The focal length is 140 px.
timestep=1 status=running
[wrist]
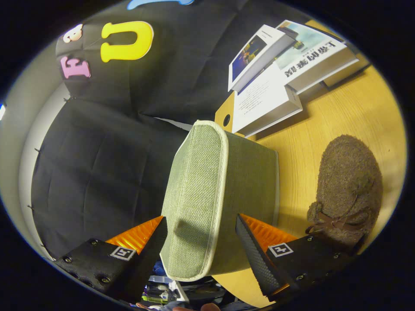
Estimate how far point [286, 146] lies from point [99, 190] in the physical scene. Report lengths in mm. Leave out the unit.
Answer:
1088
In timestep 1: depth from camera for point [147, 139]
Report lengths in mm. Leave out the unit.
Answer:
944
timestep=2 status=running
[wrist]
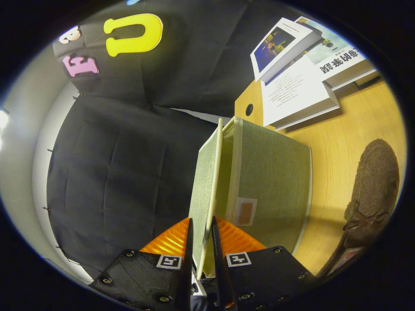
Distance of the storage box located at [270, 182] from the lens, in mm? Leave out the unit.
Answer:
175
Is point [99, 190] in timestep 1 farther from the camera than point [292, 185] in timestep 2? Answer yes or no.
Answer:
Yes.
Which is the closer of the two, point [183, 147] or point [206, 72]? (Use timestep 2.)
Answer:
point [206, 72]
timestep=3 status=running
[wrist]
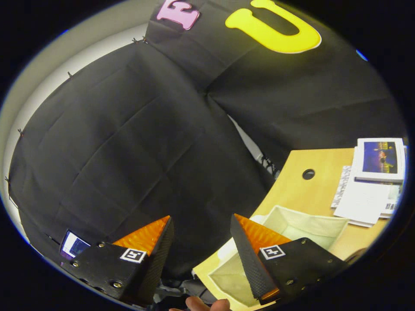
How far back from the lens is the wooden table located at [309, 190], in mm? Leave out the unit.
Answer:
411
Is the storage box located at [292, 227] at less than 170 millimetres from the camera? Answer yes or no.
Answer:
No.
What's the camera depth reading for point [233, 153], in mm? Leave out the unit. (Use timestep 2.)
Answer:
167
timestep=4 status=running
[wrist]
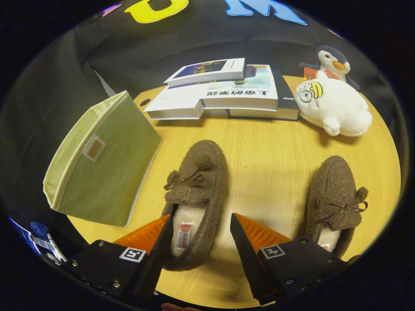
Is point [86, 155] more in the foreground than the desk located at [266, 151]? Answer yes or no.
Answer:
Yes.
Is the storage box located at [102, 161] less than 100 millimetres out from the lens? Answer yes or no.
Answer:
No.
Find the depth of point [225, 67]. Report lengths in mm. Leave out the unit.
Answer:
320
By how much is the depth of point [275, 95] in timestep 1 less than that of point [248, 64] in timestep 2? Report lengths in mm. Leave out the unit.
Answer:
270
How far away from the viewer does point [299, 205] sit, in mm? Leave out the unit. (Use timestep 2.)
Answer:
188
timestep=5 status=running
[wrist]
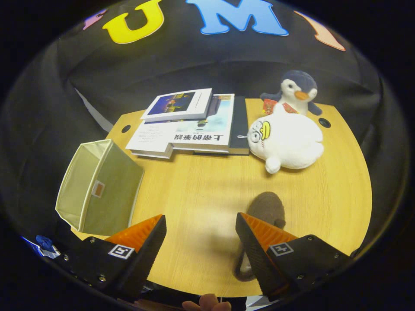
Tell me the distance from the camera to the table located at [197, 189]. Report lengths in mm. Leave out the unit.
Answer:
366
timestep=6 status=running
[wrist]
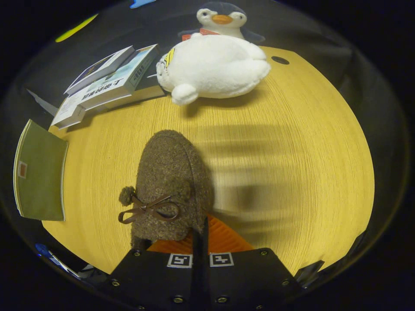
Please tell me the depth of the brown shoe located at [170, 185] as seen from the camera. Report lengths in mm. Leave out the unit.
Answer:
117
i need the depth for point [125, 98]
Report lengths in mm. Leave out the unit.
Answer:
248
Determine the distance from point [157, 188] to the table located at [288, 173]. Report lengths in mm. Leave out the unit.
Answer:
173
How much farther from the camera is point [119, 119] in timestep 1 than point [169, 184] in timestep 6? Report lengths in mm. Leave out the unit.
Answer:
806
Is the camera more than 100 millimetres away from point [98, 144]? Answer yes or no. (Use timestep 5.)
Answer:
Yes.
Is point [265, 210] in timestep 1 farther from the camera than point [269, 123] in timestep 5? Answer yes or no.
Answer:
No.
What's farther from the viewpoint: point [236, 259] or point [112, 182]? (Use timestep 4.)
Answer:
point [112, 182]
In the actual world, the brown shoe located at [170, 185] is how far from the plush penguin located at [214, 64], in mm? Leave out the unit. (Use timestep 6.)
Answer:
177
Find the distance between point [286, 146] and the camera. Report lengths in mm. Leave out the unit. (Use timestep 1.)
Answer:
244
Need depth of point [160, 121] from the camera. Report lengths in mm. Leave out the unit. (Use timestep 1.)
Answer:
1002
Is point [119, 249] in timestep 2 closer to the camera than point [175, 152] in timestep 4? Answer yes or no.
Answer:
No.
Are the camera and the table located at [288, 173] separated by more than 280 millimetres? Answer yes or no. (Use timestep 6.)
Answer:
No.
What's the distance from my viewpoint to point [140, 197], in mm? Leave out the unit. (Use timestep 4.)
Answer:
277
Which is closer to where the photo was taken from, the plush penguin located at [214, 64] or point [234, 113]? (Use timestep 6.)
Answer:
plush penguin located at [214, 64]
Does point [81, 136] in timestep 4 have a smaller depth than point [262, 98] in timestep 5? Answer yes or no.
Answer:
Yes.
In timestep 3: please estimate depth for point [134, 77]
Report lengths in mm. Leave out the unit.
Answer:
739
